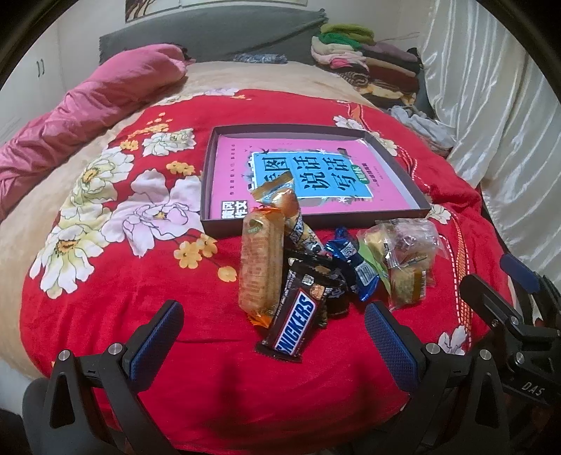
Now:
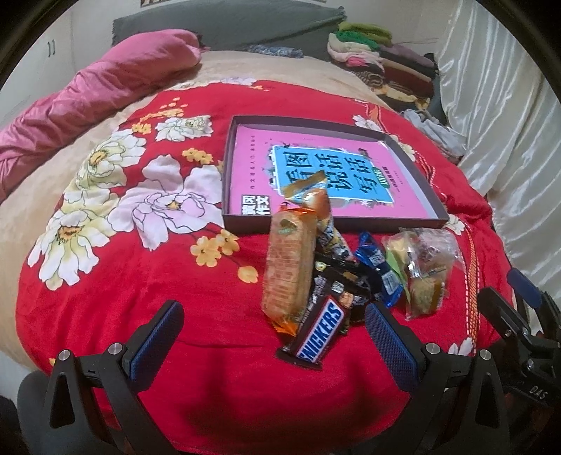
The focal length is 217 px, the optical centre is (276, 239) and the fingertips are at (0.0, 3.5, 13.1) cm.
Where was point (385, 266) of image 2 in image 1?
[357, 257]
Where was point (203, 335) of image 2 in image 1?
[186, 332]
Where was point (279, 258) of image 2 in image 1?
[250, 255]
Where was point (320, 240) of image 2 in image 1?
[291, 237]
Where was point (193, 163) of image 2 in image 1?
[176, 175]
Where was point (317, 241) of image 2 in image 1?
[287, 238]
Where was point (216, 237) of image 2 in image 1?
[197, 241]
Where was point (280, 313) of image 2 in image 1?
[253, 307]
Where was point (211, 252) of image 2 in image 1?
[193, 255]
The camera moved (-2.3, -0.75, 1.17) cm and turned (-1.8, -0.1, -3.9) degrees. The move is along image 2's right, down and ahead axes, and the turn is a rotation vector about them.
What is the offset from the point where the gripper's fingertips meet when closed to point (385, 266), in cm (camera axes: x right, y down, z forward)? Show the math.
Same point in image 1: (357, 257)
Lens distortion: too large to triangulate
Depth ≈ 16.8 cm
Right of the camera ≈ 9.3 cm
Down from the camera ≈ 2.3 cm
From the fingertips = (right, down, depth) − fingertips = (9.3, 2.3, 16.8) − (0.0, 3.5, 13.1) = (9.3, -1.2, 3.7) cm
Between the fingers? no
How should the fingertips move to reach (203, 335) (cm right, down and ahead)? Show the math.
Same point in image 1: (186, 332)
Lens distortion: too large to triangulate
Depth ≈ 15.4 cm
Right of the camera ≈ -5.9 cm
Down from the camera ≈ 7.6 cm
From the fingertips = (right, down, depth) − fingertips = (-5.9, 7.6, 15.4) − (0.0, 3.5, 13.1) = (-5.9, 4.1, 2.3) cm
Between the fingers? no
